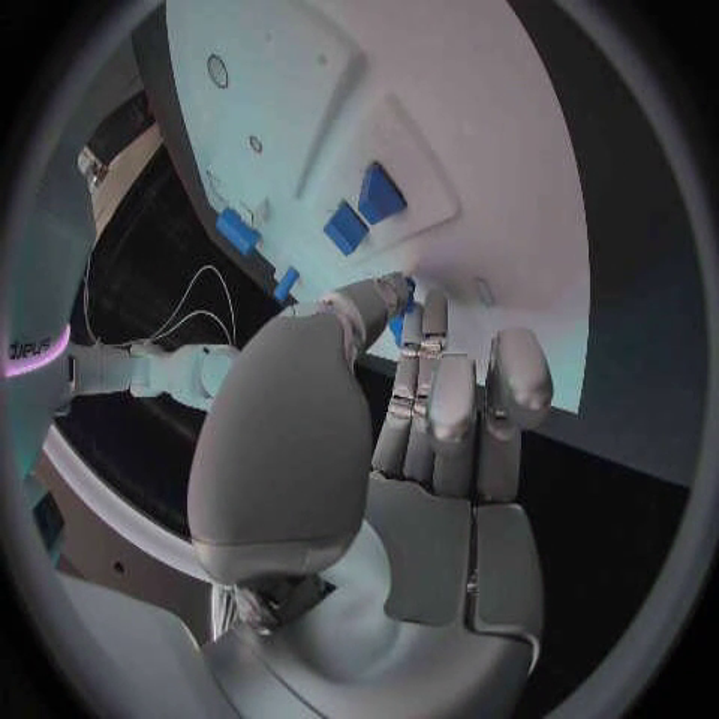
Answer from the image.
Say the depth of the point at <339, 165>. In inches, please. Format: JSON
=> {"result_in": 4}
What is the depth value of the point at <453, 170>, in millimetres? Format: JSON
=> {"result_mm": 68}
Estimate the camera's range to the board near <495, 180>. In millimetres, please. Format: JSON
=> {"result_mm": 60}
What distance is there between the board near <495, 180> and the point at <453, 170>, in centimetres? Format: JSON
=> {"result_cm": 2}
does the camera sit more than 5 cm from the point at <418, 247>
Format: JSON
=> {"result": true}
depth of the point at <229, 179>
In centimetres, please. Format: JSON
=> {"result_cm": 15}
